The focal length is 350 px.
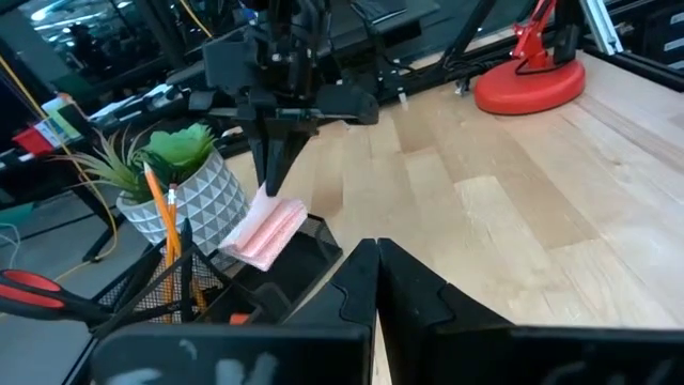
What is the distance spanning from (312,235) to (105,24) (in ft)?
11.741

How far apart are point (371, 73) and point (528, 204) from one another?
413 millimetres

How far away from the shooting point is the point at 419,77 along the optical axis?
2.168 feet

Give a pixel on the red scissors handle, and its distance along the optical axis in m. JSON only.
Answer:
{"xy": [31, 283], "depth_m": 0.283}

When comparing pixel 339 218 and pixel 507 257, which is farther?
pixel 339 218

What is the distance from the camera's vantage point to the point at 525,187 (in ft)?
1.217

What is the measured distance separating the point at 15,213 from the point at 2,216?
9.4cm

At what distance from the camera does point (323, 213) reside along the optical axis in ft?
1.527

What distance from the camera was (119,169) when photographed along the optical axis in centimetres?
37.7

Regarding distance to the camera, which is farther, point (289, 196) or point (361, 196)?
point (289, 196)

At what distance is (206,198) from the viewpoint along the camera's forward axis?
39.8 cm

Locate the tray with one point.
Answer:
(315, 251)

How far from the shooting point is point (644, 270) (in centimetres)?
26.0

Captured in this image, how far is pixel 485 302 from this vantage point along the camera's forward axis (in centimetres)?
28.5

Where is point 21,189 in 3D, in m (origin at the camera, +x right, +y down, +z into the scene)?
(-3.269, -0.062, 3.462)

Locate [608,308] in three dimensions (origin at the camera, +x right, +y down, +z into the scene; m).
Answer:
(0.191, 0.082, 0.248)

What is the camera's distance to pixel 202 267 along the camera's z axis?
1.132ft

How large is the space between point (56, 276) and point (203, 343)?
3166mm

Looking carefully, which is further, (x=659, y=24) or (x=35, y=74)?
(x=35, y=74)
